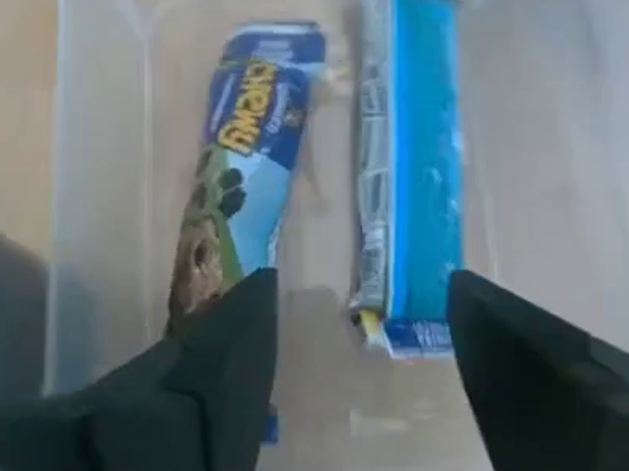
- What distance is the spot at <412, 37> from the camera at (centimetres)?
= 16.7
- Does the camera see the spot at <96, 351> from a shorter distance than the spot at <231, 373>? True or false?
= false
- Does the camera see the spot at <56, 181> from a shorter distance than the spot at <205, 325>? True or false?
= false
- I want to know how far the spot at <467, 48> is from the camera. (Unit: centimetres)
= 19.2
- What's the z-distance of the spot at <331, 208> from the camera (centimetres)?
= 17.6
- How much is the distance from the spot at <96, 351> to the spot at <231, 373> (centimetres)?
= 10.7
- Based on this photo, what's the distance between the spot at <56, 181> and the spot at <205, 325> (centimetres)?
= 12.3
